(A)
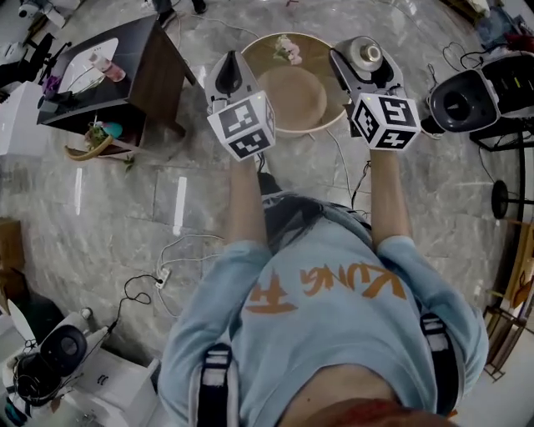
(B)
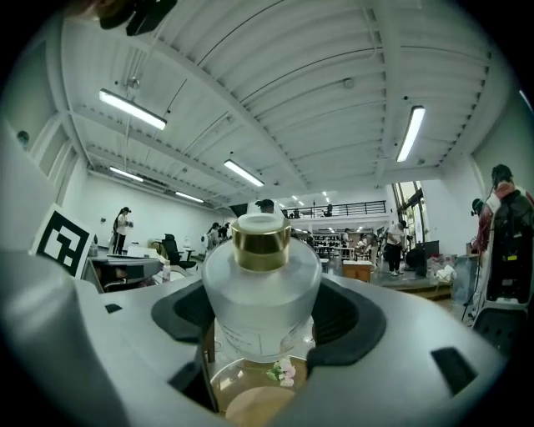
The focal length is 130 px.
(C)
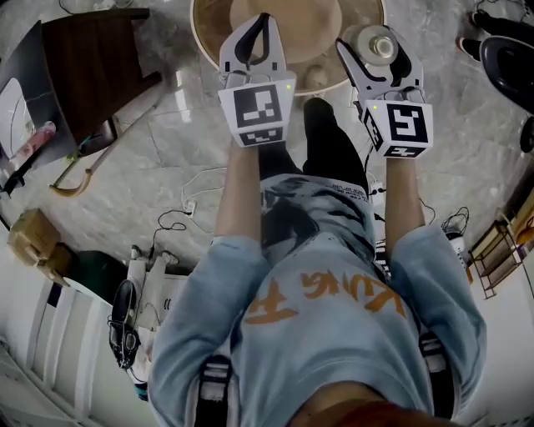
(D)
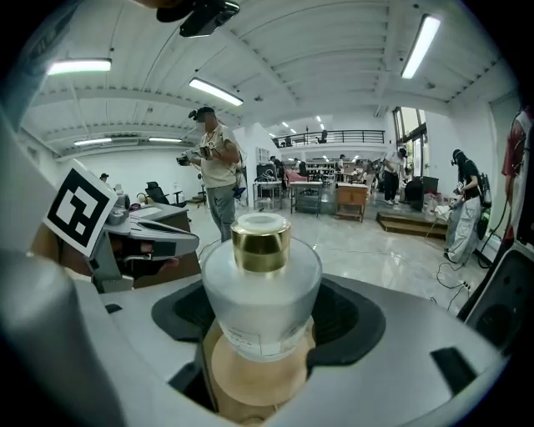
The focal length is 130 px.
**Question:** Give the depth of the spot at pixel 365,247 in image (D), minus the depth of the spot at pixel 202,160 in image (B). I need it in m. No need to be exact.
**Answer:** -1.1

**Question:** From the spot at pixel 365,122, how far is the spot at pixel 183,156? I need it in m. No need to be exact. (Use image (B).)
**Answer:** 3.3

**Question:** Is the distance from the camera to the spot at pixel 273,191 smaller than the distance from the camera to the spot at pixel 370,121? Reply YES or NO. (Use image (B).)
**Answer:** NO

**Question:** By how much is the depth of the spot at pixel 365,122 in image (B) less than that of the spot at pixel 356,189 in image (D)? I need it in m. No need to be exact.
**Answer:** 0.8

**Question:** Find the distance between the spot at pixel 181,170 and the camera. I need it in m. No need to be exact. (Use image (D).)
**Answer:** 4.2

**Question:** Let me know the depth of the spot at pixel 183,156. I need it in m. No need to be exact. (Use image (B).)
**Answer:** 2.2

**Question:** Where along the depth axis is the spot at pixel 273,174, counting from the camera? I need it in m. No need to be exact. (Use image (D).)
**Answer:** 3.1

